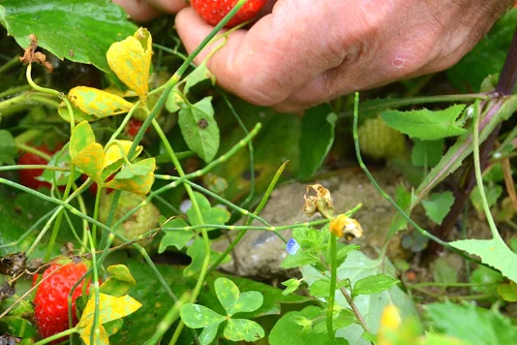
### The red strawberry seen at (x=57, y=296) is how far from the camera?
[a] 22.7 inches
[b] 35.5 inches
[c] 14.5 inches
c

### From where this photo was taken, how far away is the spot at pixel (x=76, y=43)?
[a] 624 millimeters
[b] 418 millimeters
b

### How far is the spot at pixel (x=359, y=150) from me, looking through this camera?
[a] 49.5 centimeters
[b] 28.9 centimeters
a

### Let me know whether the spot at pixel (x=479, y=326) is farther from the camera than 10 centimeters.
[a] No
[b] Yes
b

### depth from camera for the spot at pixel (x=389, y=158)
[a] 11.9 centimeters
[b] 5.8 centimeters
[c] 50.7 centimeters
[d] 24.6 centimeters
c

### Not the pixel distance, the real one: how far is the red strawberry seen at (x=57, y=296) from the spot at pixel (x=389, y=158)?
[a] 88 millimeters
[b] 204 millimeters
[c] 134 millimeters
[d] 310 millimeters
b

